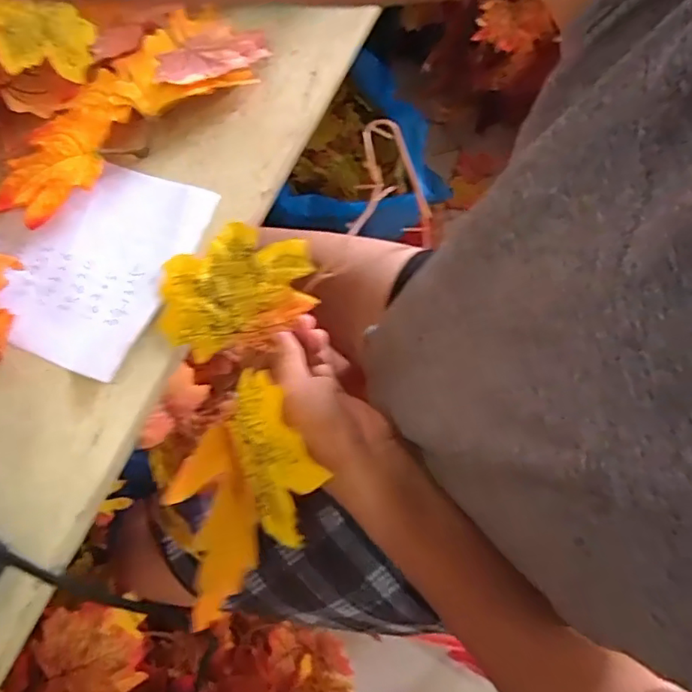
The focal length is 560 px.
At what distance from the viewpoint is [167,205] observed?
1.125 ft

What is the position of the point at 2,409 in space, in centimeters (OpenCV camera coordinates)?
(-20.1, 3.7, 29.5)

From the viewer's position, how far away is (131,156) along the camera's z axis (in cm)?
34.9

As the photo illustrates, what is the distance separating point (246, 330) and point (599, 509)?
0.595 feet

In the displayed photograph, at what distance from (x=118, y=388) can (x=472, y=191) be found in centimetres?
108.1

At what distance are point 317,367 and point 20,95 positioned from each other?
11.37 inches

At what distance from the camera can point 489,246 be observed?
22.7 centimetres

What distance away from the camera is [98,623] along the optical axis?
0.45 metres

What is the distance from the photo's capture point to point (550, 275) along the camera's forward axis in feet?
0.65

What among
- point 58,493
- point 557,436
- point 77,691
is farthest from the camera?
point 77,691

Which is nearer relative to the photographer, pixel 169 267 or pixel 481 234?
pixel 481 234

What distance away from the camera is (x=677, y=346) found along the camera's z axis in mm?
162

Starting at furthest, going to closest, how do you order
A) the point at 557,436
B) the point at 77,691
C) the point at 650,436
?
the point at 77,691
the point at 557,436
the point at 650,436

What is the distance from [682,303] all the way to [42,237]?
13.20 inches

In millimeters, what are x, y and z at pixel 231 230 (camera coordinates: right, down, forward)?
(-71, -70, 318)

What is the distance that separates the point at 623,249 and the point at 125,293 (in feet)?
0.85

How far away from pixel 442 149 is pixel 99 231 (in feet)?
3.50

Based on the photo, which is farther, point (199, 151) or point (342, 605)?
point (342, 605)

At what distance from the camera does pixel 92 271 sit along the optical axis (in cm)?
32.3

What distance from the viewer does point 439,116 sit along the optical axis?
124.5 cm

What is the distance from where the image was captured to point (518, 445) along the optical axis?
0.21 metres

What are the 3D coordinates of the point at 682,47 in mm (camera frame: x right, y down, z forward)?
(80, -74, 149)

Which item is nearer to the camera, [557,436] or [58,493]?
[557,436]
